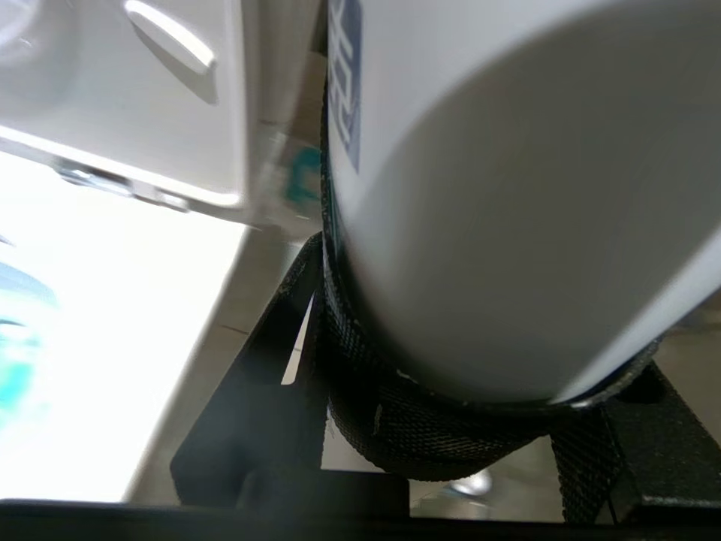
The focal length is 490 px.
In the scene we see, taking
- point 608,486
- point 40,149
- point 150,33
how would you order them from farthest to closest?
1. point 40,149
2. point 150,33
3. point 608,486

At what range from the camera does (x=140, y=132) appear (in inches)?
12.91

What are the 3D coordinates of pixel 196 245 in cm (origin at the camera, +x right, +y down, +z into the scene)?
(-13.9, -2.2, 42.2)

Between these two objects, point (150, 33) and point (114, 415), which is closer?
point (150, 33)

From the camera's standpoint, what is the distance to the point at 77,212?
1.315ft

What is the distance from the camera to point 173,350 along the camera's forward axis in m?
0.409

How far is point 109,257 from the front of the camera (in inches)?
15.93

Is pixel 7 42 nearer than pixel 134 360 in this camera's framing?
Yes

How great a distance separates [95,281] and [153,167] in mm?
111

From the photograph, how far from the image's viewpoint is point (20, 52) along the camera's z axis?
28.4 centimetres

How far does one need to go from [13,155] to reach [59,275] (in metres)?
0.099

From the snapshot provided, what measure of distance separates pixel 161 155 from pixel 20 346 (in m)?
0.289

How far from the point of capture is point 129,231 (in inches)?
16.13

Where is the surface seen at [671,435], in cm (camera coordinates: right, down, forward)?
(5.1, 2.7, 7.5)

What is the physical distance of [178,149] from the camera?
1.108 ft

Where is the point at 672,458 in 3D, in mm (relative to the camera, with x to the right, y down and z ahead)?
(49, 29, 71)

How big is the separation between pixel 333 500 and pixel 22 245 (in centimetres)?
41.9

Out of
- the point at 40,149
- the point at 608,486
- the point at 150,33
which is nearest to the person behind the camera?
the point at 608,486

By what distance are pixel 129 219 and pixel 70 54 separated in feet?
0.512

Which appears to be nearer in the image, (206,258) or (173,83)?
(173,83)

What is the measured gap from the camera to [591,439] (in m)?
0.081

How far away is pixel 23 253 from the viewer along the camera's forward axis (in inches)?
15.43

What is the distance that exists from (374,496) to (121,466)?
420 mm
